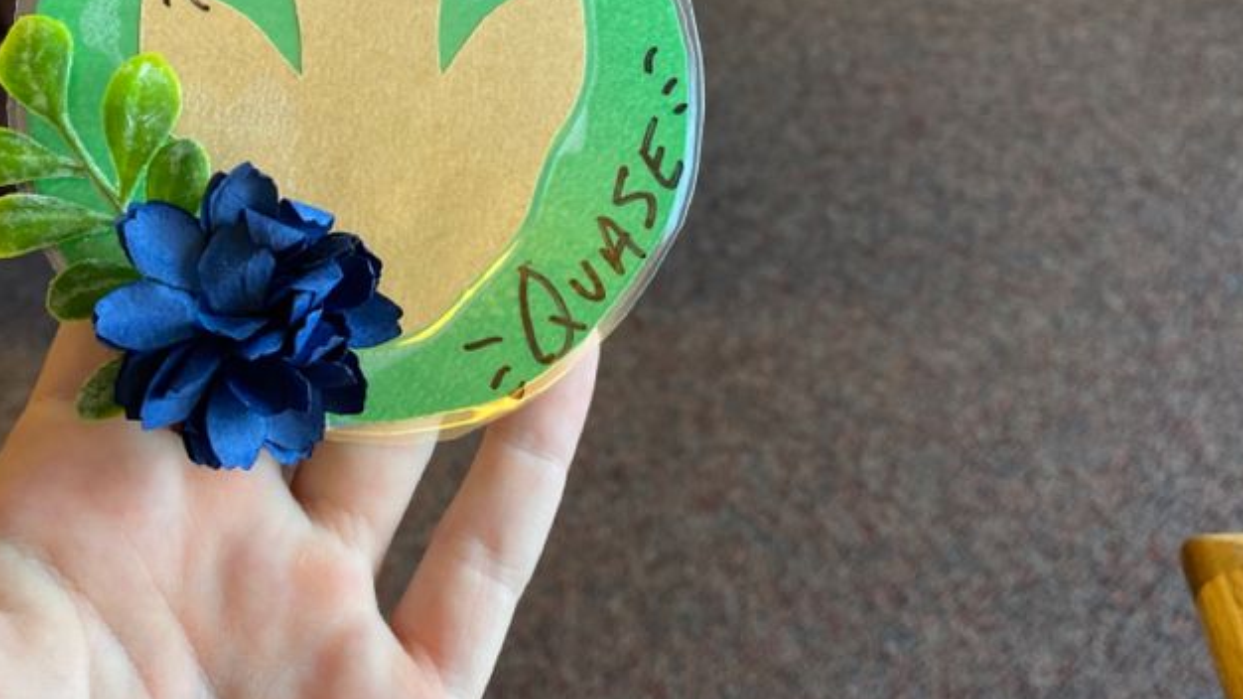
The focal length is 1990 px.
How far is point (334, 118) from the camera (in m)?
0.295
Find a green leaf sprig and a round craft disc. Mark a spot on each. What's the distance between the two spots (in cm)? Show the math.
Green leaf sprig: pixel (72, 157), depth ≈ 27.9 cm
Round craft disc: pixel (402, 48), depth ≈ 29.9 cm
Offset across the image ≈ 4.8 cm
Depth offset = 29.9 - 27.9 = 2.0 cm
Distance = √(offset across the image² + depth offset²) = √(4.8² + 2.0²) = 5.2 cm
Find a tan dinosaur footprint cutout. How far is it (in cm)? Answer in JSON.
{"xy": [382, 72], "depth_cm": 29.8}
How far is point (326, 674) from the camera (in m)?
0.299
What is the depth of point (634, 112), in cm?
30.5
